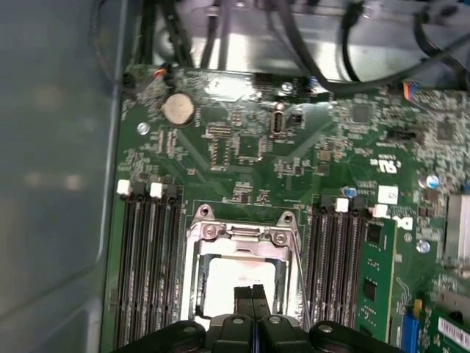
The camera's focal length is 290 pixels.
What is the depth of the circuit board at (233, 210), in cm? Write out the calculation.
Actual size ≈ 22.5 cm
Opposite edges: (113, 210), (446, 210)
Size in the image = 446 - 113 = 333 px
Distance = focal length × actual size / size in the image = 290 × 22.5 / 333 = 19.6 cm
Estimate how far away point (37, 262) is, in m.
0.128
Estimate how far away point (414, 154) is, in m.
0.196
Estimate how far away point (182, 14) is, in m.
0.216
